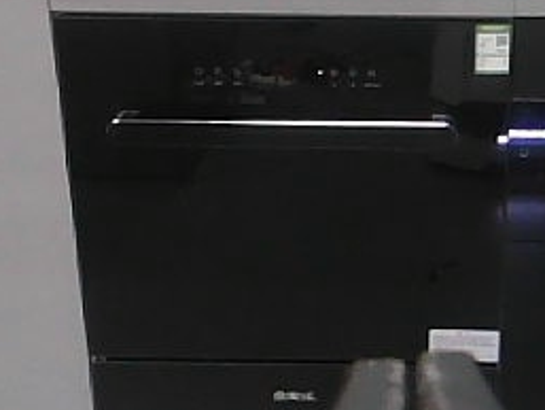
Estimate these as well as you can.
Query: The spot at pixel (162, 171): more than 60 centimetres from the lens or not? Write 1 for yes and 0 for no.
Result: 1
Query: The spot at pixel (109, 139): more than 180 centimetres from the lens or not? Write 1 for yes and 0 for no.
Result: 0
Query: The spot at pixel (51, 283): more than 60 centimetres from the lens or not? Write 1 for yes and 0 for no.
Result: 1
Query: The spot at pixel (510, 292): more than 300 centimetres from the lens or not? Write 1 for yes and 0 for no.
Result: 0
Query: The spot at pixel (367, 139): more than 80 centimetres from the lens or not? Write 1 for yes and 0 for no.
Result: 1
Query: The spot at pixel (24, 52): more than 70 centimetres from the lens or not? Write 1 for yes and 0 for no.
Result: 1
